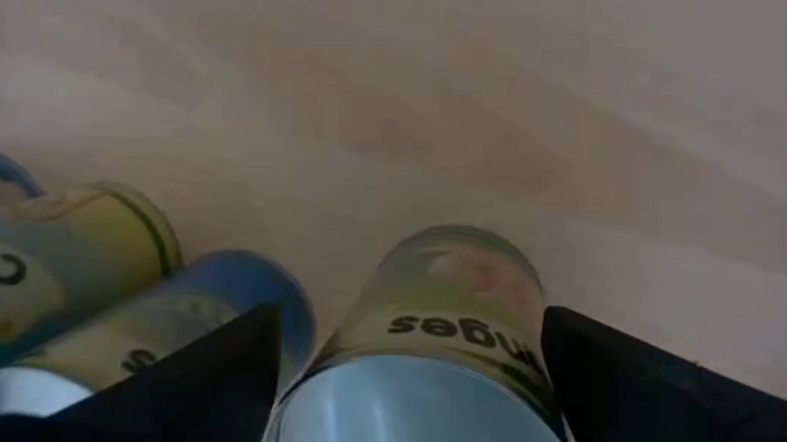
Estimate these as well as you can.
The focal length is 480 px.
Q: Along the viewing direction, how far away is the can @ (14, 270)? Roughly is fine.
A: Looks like 5 in.
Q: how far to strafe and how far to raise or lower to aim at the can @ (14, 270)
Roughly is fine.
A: Needs 5 in left and 0 in up to point at the can @ (14, 270).
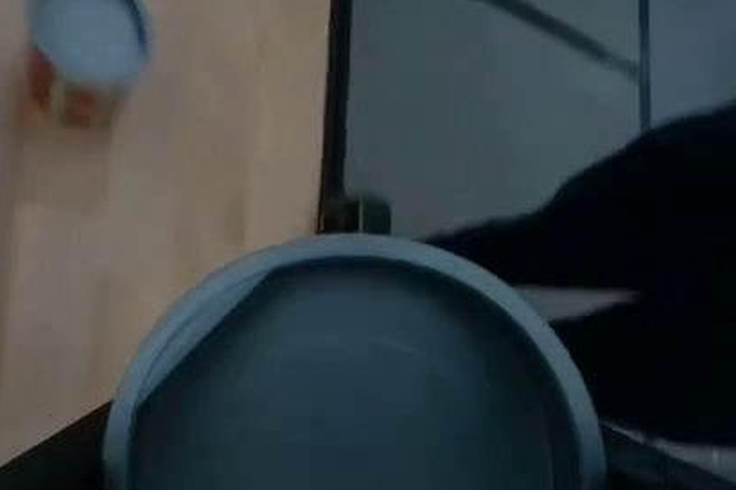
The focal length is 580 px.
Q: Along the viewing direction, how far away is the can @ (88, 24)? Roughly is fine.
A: Looks like 12 in.
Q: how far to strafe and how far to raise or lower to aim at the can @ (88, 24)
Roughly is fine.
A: Needs 4 in left and 4 in up to point at the can @ (88, 24).
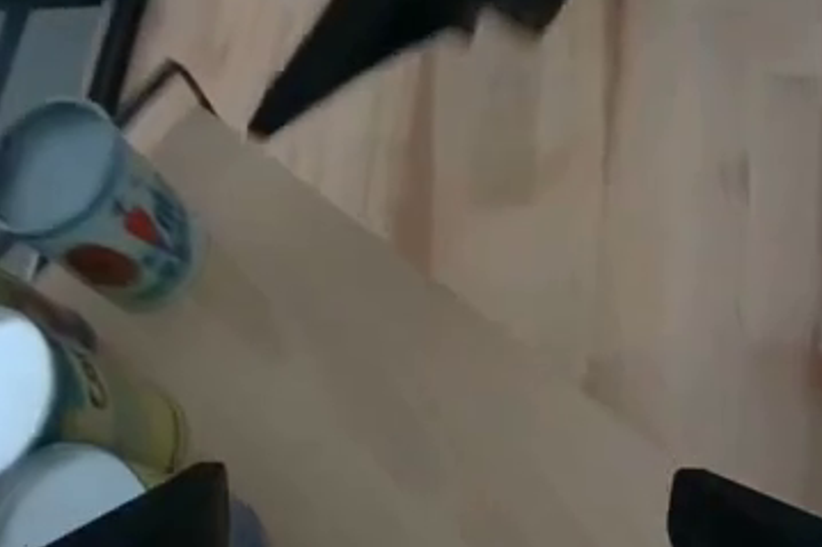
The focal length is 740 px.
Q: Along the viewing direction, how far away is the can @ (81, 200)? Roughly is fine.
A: Looks like 11 in.
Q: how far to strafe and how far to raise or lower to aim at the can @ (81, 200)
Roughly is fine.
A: Needs 5 in left and 1 in up to point at the can @ (81, 200).
